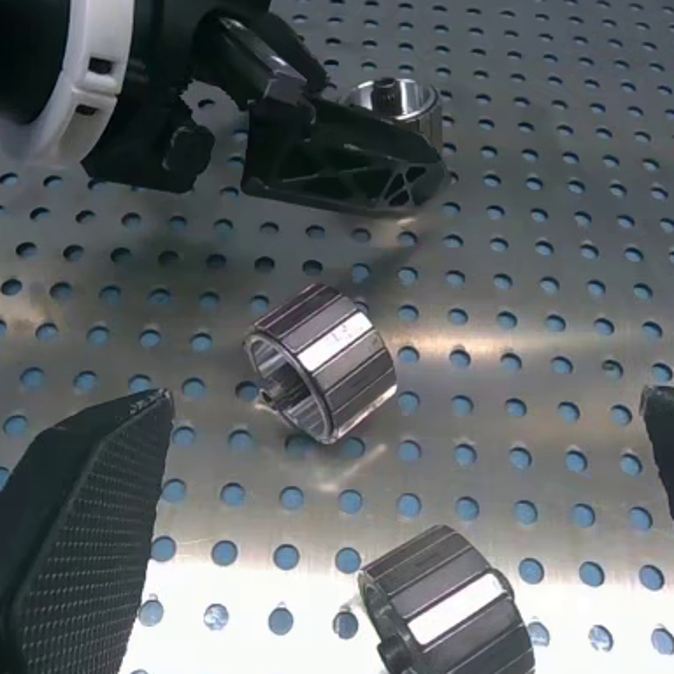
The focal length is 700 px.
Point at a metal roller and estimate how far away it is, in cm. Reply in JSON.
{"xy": [322, 358], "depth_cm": 18.1}
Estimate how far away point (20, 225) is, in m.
0.243
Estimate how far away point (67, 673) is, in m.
0.067
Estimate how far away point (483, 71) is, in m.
0.323
